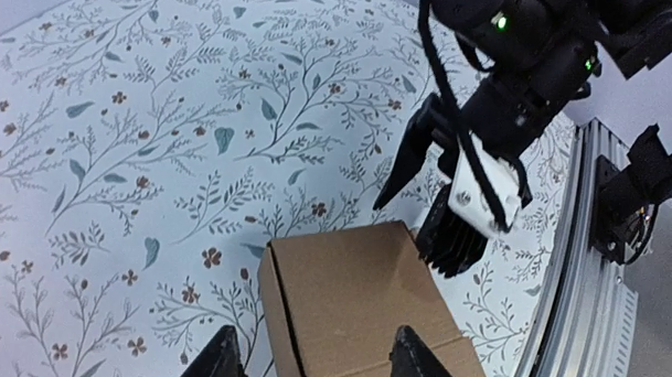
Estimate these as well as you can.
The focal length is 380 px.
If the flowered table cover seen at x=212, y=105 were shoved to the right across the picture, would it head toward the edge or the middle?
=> the middle
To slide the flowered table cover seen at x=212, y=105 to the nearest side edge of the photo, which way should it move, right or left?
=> left
